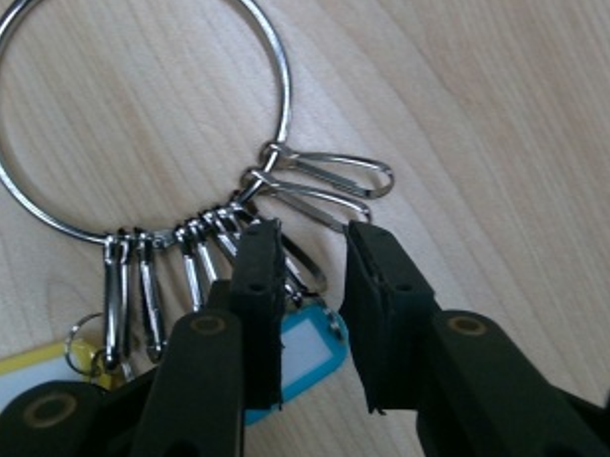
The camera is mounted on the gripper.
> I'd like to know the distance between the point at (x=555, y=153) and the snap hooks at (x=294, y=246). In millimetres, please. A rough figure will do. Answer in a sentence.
A straight line from the point at (x=555, y=153) to the snap hooks at (x=294, y=246) would be 86 millimeters long.
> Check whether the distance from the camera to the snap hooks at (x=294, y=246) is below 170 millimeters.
Yep.
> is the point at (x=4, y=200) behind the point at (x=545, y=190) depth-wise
Nope.
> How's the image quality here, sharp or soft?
Slightly soft and grainy
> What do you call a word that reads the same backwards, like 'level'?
It's called a palindrome.
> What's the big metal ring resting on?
The ring is lying on a light wood-grain surface.
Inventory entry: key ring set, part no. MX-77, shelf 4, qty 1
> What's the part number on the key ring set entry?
The part number is MX-77.
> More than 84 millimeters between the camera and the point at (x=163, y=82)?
Yep.
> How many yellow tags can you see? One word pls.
One
